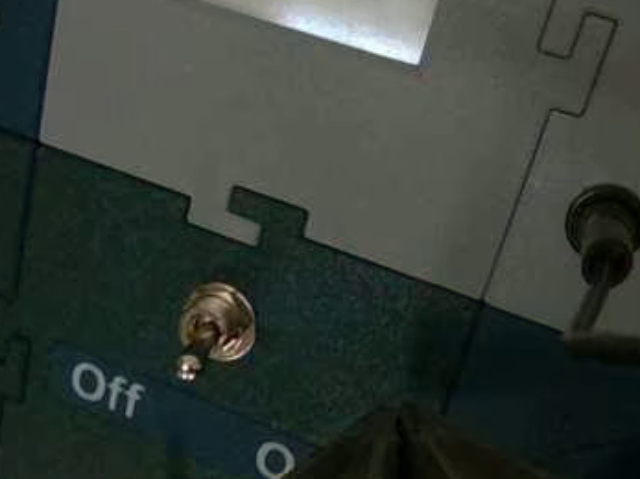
1. What's the z-distance of the top switch @ (214, 327) from the camera?
approx. 16.2 centimetres
2. What's the depth to point (430, 349)?
approx. 15.1 centimetres
3. In this picture, how far from the camera is point (438, 24)?
approx. 14.0 centimetres
4. More than 30 centimetres between the camera and point (449, 223)?
no
5. Report the point-to-point distance between the top switch @ (214, 327) and point (535, 120).
approx. 7.5 centimetres
6. I want to know how far point (307, 249) is from the camera.
approx. 15.6 centimetres
7. How much distance separates the camera from point (535, 120)?
approx. 13.7 centimetres
